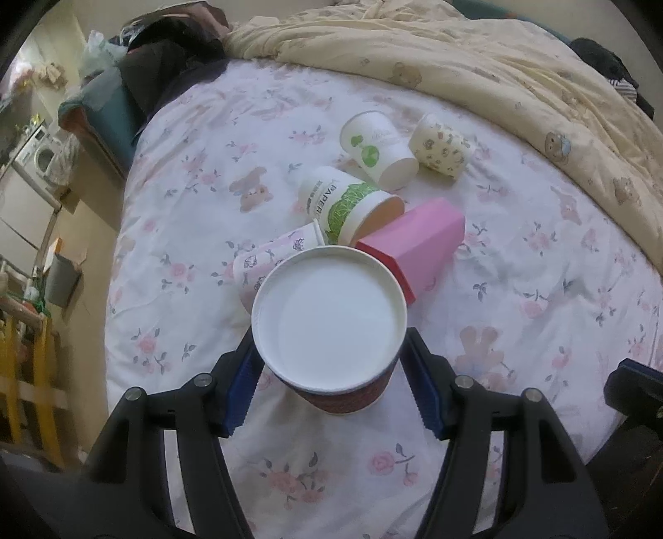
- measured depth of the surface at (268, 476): 14.8 cm.
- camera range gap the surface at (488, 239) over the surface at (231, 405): 16.9 cm.
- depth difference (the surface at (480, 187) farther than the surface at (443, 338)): 7.2 cm.
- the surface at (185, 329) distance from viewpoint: 21.4 cm.
